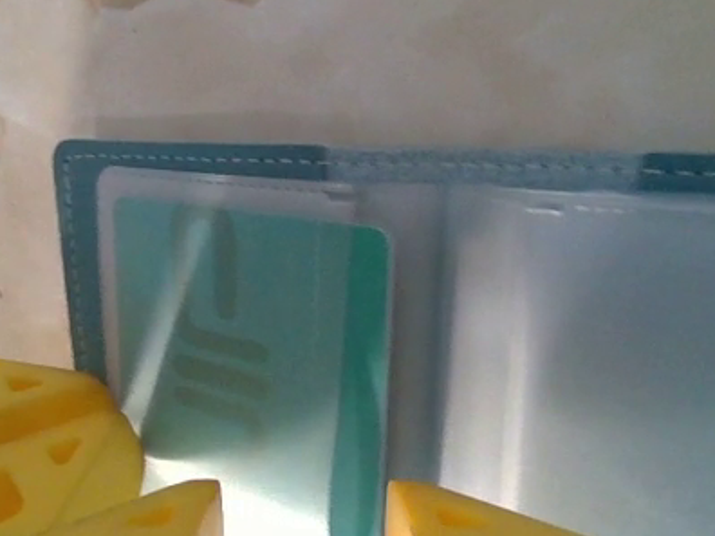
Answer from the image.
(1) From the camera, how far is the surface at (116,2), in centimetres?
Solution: 12.5
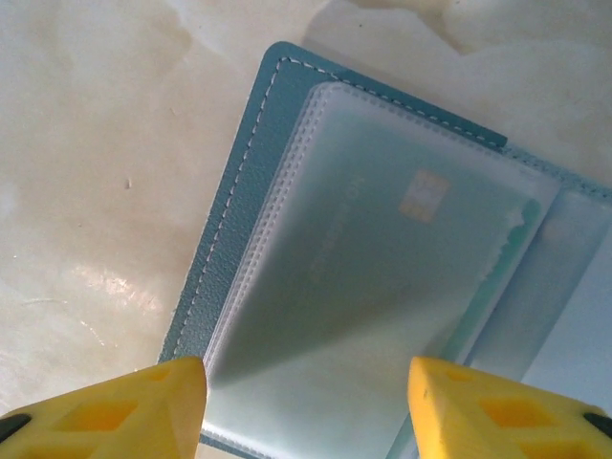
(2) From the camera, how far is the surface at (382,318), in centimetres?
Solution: 9.5
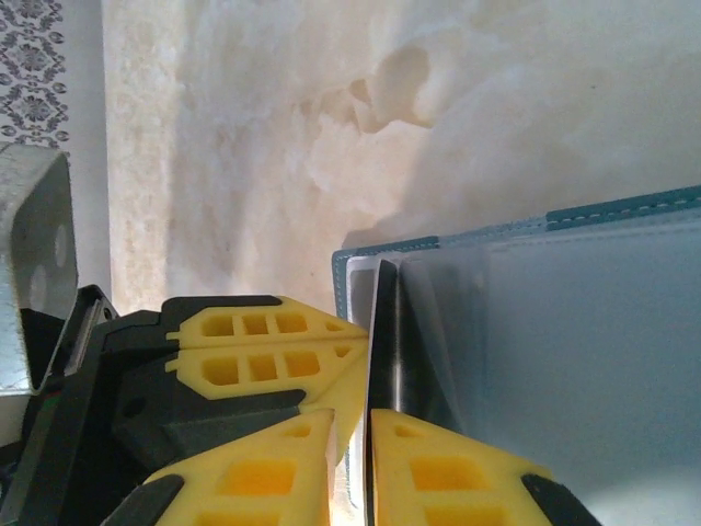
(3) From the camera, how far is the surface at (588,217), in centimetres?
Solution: 10.0
